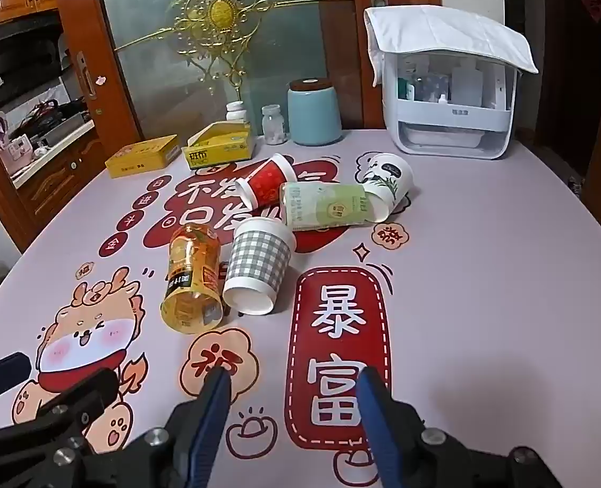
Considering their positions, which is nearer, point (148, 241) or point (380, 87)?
point (148, 241)

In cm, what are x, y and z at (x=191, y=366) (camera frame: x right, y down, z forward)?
(-10.9, 11.9, 29.4)

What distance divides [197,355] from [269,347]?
74mm

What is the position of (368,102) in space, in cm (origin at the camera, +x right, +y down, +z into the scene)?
(16.1, -34.2, 71.6)

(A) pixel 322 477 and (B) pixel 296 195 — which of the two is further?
(B) pixel 296 195

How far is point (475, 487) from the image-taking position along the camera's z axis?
5.8cm

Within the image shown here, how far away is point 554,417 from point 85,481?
1.125 ft

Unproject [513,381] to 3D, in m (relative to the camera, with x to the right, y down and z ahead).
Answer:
(0.203, 0.121, 0.238)

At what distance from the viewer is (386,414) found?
8.6cm

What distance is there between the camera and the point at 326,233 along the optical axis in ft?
1.421

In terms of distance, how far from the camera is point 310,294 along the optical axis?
35.2cm

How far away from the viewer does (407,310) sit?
12.62 inches

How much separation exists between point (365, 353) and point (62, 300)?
439 millimetres

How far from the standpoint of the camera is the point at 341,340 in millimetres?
301

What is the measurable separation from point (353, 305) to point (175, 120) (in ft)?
2.385

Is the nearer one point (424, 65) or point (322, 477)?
point (322, 477)

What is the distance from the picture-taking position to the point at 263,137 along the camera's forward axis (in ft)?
2.475

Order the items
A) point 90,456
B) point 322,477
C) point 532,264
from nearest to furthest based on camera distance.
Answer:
point 90,456 < point 322,477 < point 532,264

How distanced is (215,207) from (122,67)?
557 millimetres

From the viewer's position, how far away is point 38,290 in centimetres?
42.3

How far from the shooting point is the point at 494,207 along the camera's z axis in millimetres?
453

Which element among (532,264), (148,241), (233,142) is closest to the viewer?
(532,264)

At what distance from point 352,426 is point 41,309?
480 mm
